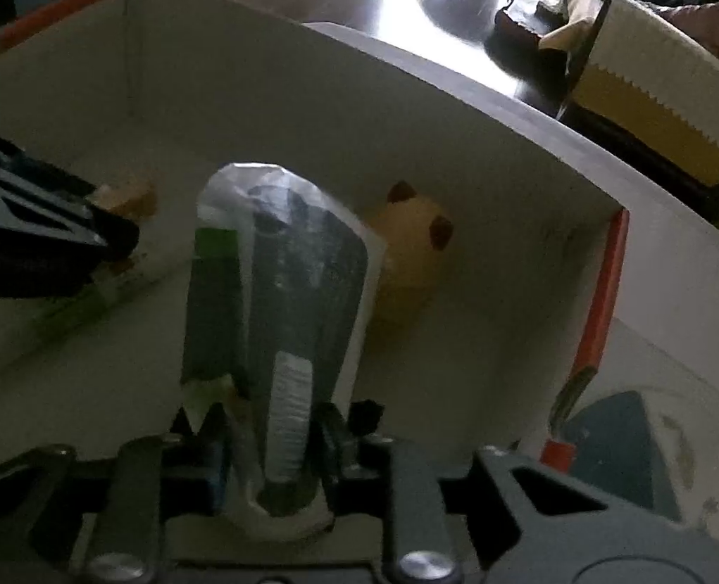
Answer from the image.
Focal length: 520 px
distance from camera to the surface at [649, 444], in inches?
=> 10.7 in.
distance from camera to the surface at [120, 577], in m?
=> 0.051 m.
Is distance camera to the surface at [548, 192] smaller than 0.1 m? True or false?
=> False.
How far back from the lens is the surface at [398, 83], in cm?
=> 21.5 cm.
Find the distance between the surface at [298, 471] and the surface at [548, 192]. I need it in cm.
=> 16.0 cm.
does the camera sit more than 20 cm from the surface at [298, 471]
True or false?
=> False.
